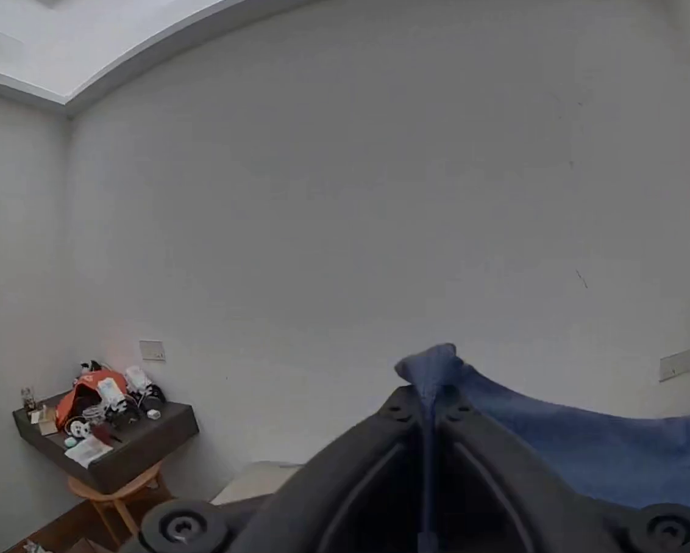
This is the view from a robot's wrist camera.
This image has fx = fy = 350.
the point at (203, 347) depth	140.4 centimeters
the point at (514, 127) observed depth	95.2 centimeters
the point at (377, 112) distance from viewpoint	108.9 centimeters
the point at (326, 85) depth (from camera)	113.5 centimeters
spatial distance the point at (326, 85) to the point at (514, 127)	68.5 centimeters
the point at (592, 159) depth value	87.9 centimeters
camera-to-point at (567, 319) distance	96.2 centimeters
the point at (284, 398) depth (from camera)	130.7 centimeters
